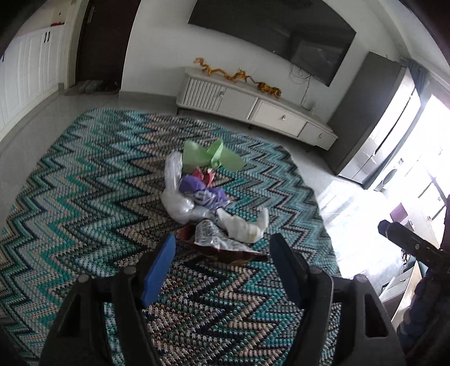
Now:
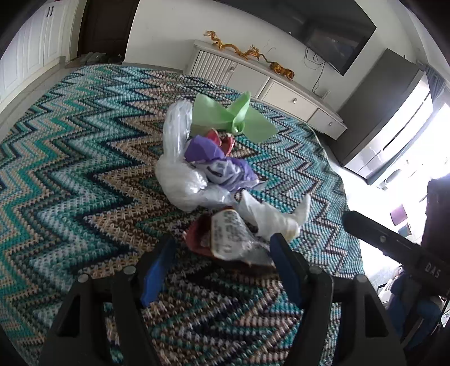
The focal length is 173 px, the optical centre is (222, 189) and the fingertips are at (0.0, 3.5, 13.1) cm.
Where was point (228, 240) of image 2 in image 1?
[203, 236]
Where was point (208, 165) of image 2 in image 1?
[193, 194]
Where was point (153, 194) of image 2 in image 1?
[161, 214]
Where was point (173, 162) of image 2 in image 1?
[172, 193]
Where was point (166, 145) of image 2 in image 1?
[167, 182]
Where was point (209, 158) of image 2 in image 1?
[193, 189]
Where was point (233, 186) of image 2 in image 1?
[211, 206]
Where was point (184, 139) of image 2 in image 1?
[178, 178]
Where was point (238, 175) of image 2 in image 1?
[213, 199]
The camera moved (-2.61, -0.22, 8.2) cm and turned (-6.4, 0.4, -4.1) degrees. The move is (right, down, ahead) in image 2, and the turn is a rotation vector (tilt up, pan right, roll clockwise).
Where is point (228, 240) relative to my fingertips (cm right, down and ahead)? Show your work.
Same point in image 1: (203, 236)
Lens distortion: small
Corrected for the turn = (203, 236) rotated by (6.4, -0.4, 4.1) degrees = (200, 214)
Parallax in x = 200 - 228 = -28 px
Pixels from centre = 200 - 222 = -22 px
Depth = (focal length · move right - pixels from centre · move ahead) / parallax = (173 · (-2.61) - (-22) · 8.2) / (-28) = (-451.53 - (-180.4)) / (-28) = -271.13 / (-28) = 9.7 cm
Right of the camera = (x - centre x) · depth / focal length = (228 - 222) · 9.7 / 173 = 0.3 cm
Down from the camera = (y - centre y) · depth / focal length = (240 - 189) · 9.7 / 173 = 2.9 cm
From the fingertips = (right, down, depth) - fingertips = (0.3, 2.9, 9.7) - (0.0, 3.5, 13.1) = (0.3, -0.6, -3.4) cm
Between the fingers? maybe
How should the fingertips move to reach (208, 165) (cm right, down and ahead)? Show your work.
Same point in image 1: (193, 194)
Lens distortion: small
Corrected for the turn = (193, 194) rotated by (6.4, -0.4, 4.1) degrees = (192, 173)
Parallax in x = 192 - 208 = -16 px
Pixels from centre = 192 - 222 = -30 px
Depth = (focal length · move right - pixels from centre · move ahead) / parallax = (173 · (-2.61) - (-30) · 8.2) / (-16) = (-451.53 - (-246)) / (-16) = -205.53 / (-16) = 12.8 cm
Right of the camera = (x - centre x) · depth / focal length = (208 - 222) · 12.8 / 173 = -1.0 cm
Down from the camera = (y - centre y) · depth / focal length = (165 - 189) · 12.8 / 173 = -1.8 cm
From the fingertips = (right, down, depth) - fingertips = (-1.0, -1.8, 12.8) - (0.0, 3.5, 13.1) = (-1.0, -5.3, -0.3) cm
Between the fingers? no
